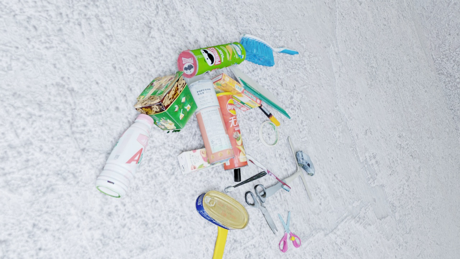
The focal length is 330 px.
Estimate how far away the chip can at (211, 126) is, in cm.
85.7
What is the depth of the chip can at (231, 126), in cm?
92.9
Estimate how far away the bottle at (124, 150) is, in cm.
74.1
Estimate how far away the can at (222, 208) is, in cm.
87.0
